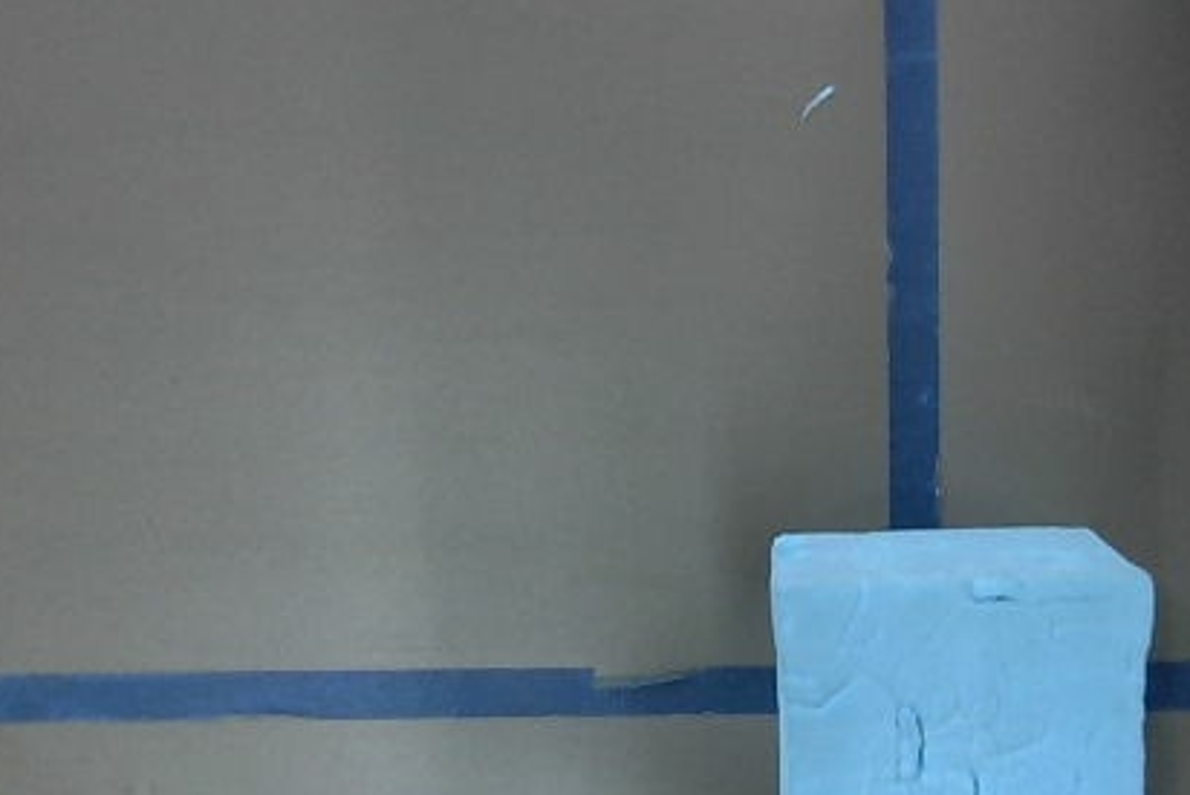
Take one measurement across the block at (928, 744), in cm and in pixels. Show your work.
Physical size ≈ 5.5 cm
Edge pixels: (780, 747), (1141, 740)
Size in the image = sqrt((1141 - 780)^2 + (747 - 740)^2) = 361 px
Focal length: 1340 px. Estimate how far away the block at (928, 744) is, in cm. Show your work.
Depth = focal length * physical size / size in the image = 1340 * 5.5 / 361 = 20.4 cm
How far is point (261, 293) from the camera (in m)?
0.262
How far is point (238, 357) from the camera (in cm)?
26.4
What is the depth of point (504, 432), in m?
0.264
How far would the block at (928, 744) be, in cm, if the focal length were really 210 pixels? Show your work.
Depth = focal length * physical size / size in the image = 210 * 5.5 / 361 = 3.2 cm
